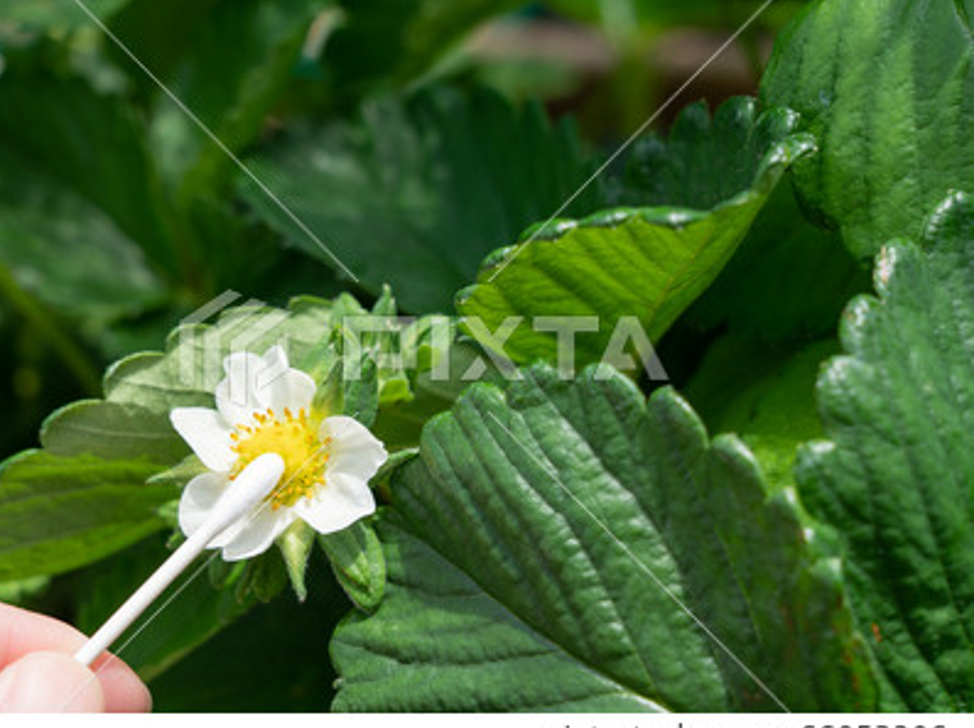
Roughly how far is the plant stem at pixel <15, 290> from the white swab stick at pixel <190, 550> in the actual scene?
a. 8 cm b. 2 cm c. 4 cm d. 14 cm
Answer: d
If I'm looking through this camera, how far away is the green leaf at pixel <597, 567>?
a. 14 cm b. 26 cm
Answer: b
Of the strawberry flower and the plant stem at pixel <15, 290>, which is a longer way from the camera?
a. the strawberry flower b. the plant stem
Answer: b
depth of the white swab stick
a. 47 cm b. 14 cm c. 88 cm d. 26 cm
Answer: d
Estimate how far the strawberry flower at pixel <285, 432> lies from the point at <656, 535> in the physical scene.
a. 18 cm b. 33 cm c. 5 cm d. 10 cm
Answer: c
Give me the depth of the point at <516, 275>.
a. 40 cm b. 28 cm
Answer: b
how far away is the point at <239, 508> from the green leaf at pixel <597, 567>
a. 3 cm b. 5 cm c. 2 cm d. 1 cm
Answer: b
